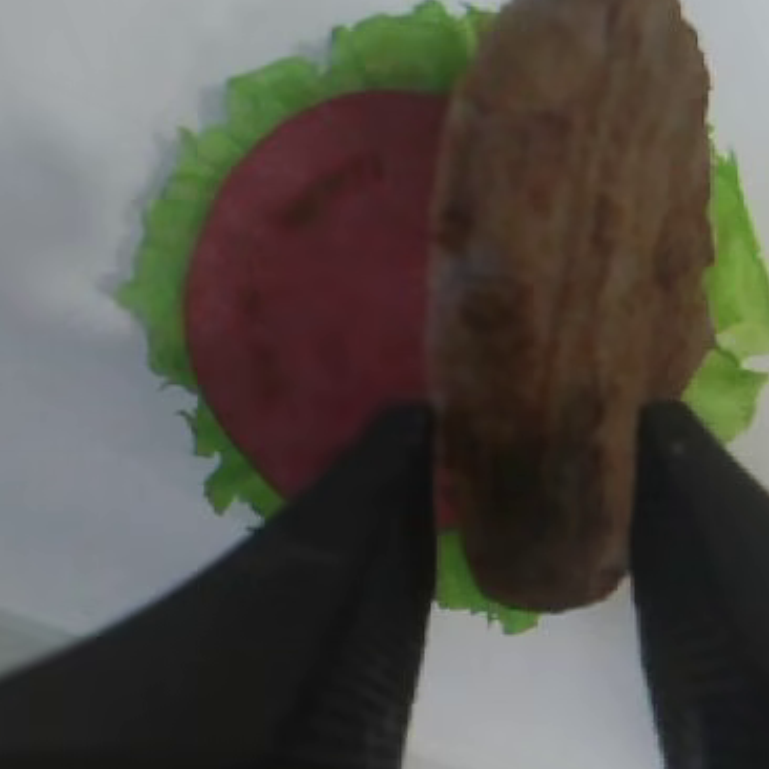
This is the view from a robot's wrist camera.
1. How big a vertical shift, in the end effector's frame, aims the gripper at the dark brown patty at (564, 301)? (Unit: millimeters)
33 up
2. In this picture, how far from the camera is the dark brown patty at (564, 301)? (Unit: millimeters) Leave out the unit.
106
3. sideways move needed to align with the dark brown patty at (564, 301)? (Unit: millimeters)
3 to the right
